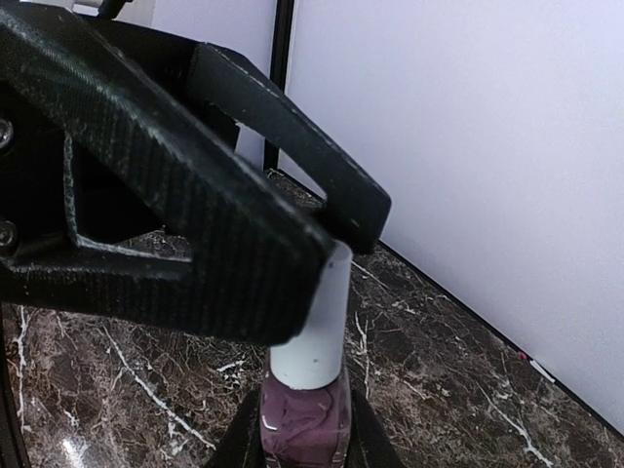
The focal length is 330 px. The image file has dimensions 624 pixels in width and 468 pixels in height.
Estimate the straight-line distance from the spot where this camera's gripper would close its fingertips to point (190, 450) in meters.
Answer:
0.34

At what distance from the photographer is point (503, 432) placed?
0.37 meters

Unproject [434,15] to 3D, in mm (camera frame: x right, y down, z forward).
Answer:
(219, -366, 445)

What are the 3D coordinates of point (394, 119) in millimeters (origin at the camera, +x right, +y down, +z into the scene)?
(172, -216, 588)

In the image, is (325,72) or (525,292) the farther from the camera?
(325,72)

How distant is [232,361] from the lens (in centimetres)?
43.5

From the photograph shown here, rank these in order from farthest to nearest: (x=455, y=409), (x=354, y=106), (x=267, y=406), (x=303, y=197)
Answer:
1. (x=303, y=197)
2. (x=354, y=106)
3. (x=455, y=409)
4. (x=267, y=406)

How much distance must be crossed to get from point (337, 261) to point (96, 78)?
5.0 cm

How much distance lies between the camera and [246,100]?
0.09m

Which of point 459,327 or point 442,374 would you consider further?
point 459,327

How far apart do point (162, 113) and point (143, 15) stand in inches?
3.56

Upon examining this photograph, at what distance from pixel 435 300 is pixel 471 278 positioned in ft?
0.27

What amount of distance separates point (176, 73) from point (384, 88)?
570 millimetres

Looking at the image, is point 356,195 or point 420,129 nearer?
point 356,195

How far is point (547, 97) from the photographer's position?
36.4cm

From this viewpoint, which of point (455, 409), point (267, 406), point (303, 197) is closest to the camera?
point (267, 406)

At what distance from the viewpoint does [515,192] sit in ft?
1.49

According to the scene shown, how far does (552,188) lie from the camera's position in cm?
40.4

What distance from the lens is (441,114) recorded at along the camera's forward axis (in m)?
0.51

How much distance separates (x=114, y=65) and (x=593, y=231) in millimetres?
565

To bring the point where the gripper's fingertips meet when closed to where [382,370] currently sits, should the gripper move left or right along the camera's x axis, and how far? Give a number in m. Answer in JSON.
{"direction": "right", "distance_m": 0.115}

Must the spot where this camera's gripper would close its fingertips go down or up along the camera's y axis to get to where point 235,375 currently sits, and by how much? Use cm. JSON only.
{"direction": "down", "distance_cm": 13.8}

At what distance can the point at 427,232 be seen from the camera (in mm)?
614

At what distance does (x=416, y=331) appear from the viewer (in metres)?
0.51

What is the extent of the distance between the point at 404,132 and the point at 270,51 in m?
0.40

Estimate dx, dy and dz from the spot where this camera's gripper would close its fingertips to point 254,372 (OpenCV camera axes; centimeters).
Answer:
(-6.5, 13.6, 33.2)

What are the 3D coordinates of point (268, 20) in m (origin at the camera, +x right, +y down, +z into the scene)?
(-0.081, -0.504, 0.677)
